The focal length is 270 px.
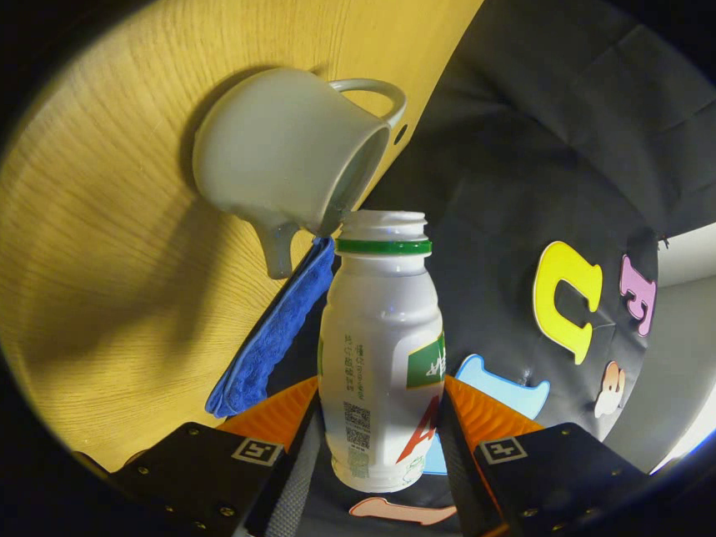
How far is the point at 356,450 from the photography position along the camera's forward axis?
100 millimetres

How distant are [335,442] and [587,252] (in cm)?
83.2

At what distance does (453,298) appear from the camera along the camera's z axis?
493mm

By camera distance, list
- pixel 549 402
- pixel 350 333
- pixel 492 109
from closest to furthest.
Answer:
1. pixel 350 333
2. pixel 549 402
3. pixel 492 109

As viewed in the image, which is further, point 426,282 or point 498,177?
point 498,177

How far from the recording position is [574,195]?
20.83 inches

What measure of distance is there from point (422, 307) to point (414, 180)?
0.57 m

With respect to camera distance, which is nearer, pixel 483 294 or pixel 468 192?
pixel 483 294

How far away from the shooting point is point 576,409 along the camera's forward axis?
1.402ft

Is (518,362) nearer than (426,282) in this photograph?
No

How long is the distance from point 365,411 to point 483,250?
0.54m

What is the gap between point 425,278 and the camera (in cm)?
9.6

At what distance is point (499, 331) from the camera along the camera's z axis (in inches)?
18.64

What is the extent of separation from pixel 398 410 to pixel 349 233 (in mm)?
79

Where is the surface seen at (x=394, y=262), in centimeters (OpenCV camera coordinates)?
(1.3, -0.2, 9.0)

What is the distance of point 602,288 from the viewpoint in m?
0.53

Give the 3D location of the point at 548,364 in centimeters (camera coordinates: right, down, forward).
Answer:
(43.2, 25.7, 45.6)

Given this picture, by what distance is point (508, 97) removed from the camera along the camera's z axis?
0.49 m

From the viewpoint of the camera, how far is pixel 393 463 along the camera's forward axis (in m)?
0.10

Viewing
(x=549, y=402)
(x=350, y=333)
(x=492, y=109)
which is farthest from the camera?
(x=492, y=109)

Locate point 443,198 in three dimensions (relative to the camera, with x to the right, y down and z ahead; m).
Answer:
(0.203, -0.189, 0.588)

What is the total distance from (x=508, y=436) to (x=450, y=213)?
595 millimetres

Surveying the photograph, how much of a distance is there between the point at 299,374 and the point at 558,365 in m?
0.58
